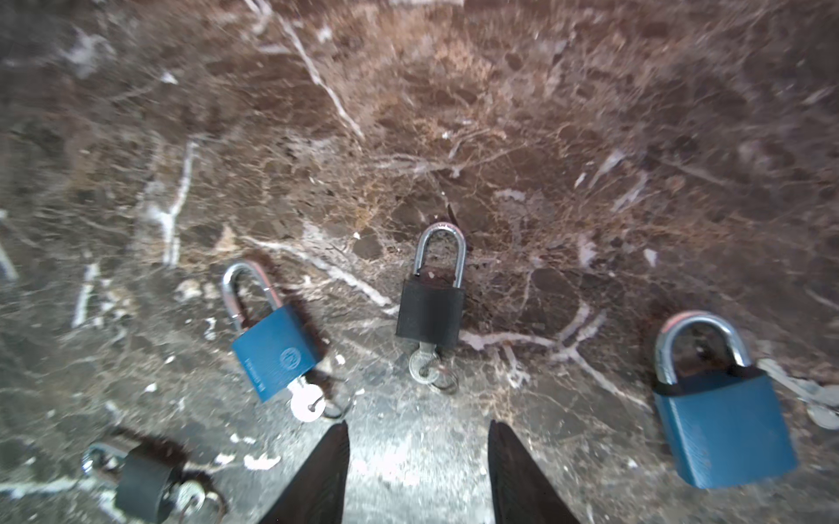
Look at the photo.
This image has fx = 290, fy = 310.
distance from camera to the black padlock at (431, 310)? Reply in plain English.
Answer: Close to 147 millimetres.
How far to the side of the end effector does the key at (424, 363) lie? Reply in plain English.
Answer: My estimate is 6 millimetres right.
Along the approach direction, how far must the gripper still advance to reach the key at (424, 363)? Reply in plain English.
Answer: Around 54 millimetres to go.
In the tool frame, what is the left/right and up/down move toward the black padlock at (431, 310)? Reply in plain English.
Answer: Go 9 millimetres right and 5 millimetres up.
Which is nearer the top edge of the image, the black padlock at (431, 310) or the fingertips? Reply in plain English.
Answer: The black padlock at (431, 310) is nearer the top of the image than the fingertips.
